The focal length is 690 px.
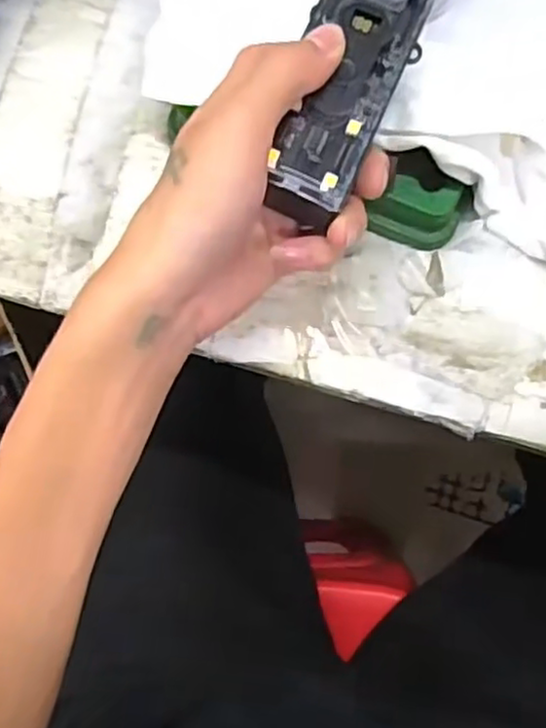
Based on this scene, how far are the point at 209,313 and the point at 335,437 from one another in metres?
0.855

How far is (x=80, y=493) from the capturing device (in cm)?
26.2

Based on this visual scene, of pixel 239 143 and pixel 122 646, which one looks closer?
pixel 239 143

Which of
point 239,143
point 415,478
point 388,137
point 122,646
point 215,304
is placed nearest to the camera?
point 239,143

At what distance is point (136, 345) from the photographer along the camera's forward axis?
0.258 meters

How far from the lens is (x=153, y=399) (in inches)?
10.84

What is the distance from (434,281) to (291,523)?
0.303 meters

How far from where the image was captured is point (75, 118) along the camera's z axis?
36.0 cm

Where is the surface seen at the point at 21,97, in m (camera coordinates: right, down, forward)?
(-0.128, -0.134, 0.363)

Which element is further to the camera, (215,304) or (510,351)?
(510,351)

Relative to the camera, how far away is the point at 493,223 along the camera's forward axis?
359mm

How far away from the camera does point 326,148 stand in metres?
0.283

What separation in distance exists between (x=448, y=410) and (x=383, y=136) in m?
0.135

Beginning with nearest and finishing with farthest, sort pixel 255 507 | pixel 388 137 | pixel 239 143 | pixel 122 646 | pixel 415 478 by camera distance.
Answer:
pixel 239 143 < pixel 388 137 < pixel 122 646 < pixel 255 507 < pixel 415 478

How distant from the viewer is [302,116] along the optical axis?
28.4cm

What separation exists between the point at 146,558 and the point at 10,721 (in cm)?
26.0

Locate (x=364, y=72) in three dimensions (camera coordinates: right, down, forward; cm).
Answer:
(3.5, -11.2, 28.2)

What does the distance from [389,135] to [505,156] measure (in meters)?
0.064

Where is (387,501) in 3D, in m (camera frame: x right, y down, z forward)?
(0.181, 0.219, 1.072)

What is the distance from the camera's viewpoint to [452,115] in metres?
0.335

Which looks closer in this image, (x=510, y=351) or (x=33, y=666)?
(x=33, y=666)

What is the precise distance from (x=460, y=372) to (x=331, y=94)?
0.151m

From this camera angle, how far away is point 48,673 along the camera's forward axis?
26.5 centimetres
